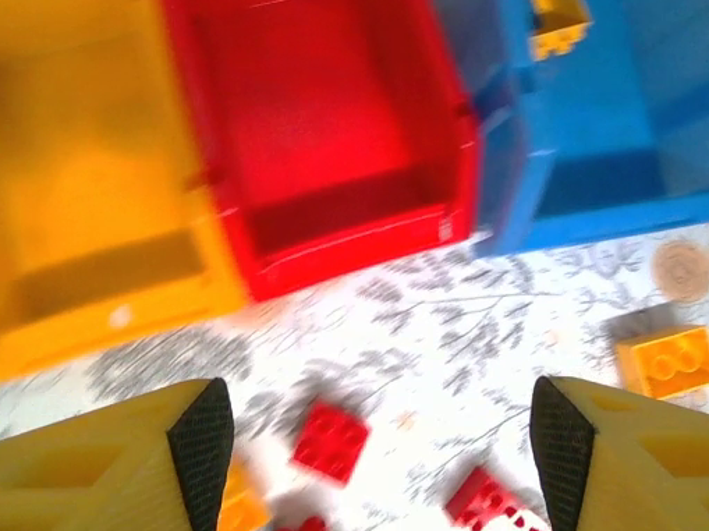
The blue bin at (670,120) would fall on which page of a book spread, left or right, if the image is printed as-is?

Right

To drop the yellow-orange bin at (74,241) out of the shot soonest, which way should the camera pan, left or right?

Right

